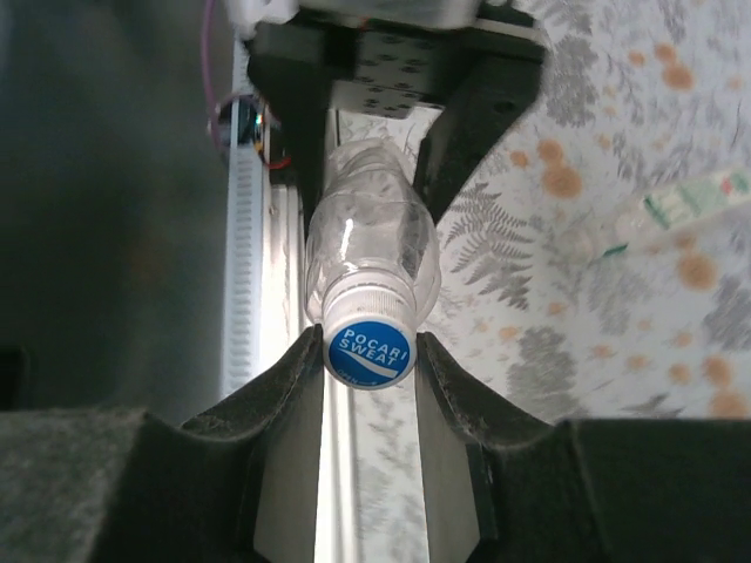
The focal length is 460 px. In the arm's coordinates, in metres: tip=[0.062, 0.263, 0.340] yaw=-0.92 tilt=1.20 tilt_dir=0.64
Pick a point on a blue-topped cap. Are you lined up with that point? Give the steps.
Blue-topped cap: pixel (370, 354)
Spot straight below the gripper: (372, 338)
Error right in the image ≈ 0.000 m
Error up in the image ≈ -0.007 m
Image right, in the arm's axes = (cos(yaw), sin(yaw)) = (cos(-0.92), sin(-0.92)) = (0.606, -0.796)
Image up, in the arm's axes = (-sin(yaw), cos(yaw)) = (0.796, 0.606)
Move = error right × image right + error up × image up = 0.000 × (0.606, -0.796) + (-0.007) × (0.796, 0.606) = (-0.006, -0.004) m
Target = tip + move = (0.062, 0.263) + (-0.006, -0.004) = (0.056, 0.259) m
Distance to move = √((-0.006)² + (-0.004)²) = 0.007 m
Lined up (within 0.02 m)? 0.007 < 0.02, so yes
